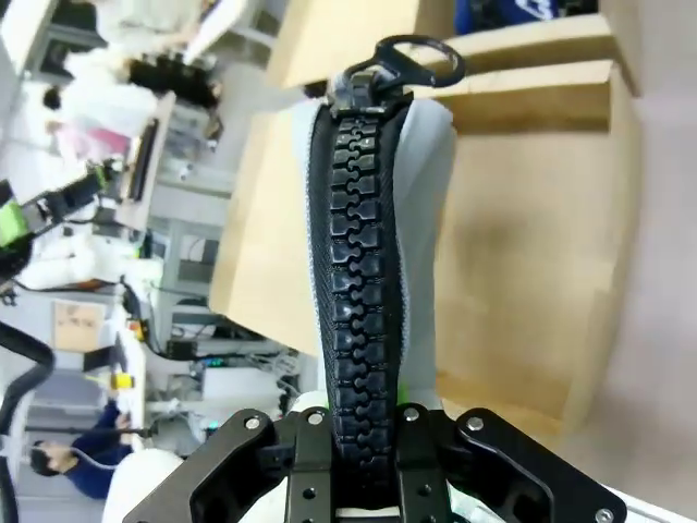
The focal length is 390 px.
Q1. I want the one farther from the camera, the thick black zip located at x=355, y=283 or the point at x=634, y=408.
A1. the point at x=634, y=408

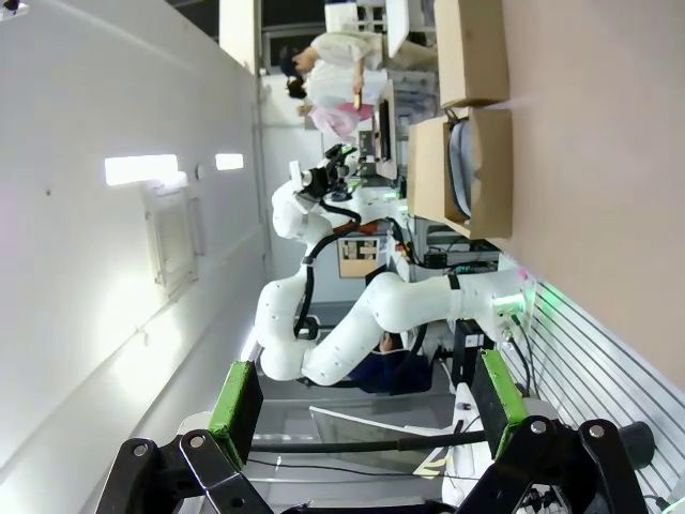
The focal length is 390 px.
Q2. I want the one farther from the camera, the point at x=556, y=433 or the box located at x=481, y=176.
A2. the box located at x=481, y=176

